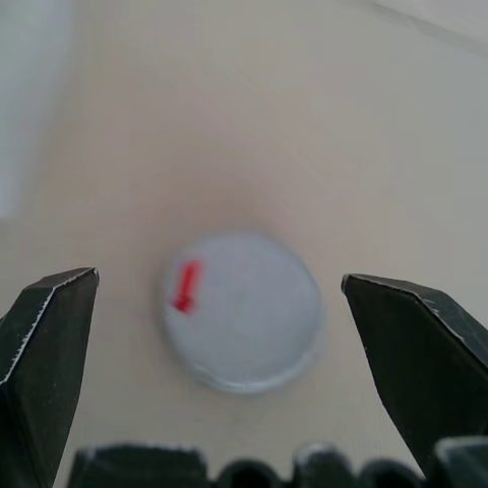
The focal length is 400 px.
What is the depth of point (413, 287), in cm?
7.9
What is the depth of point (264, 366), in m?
0.130
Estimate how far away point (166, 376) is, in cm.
12.4
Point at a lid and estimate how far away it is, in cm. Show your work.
Location: (244, 310)
Endpoints: (242, 231), (242, 392)
Apparent size = 392 − 231 = 161 px
Physical size ≈ 5.8 cm
Distance from the camera = focal length × physical size / apparent size = 400 × 5.8 / 161 = 14.4 cm
